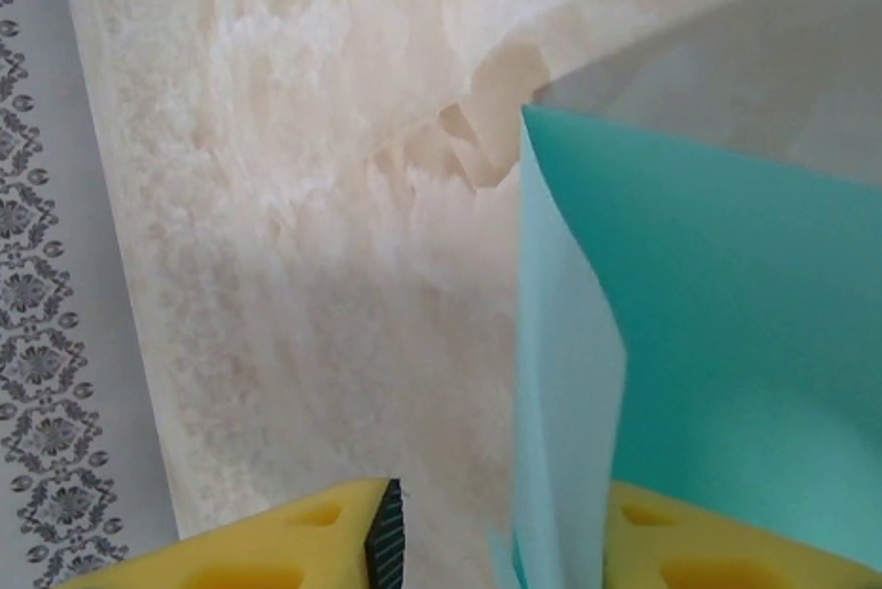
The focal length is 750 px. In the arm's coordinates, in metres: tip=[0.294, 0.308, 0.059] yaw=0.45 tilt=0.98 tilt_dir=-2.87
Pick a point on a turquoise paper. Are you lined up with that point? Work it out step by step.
Turquoise paper: at (854, 366)
Where the gripper would land if lowered vertically: (728, 401)
Offset right in the picture ≈ 0.019 m
Offset up in the picture ≈ 0.014 m
Picture right, in the arm's axes = (cos(yaw), sin(yaw)) = (cos(0.45), sin(0.45)) = (0.900, 0.435)
Picture up, in the arm's axes = (-sin(yaw), cos(yaw)) = (-0.435, 0.900)
Move = offset right · picture right + offset up · picture up = 0.019 · (0.900, 0.435) + 0.014 · (-0.435, 0.900) = (0.011, 0.021) m
New position = tip + move = (0.294, 0.308) + (0.011, 0.021) = (0.305, 0.329) m
Distance to move = √(0.011² + 0.021²) = 0.024 m
Lined up (within 0.02 m)? 0.024 ≥ 0.02, so no
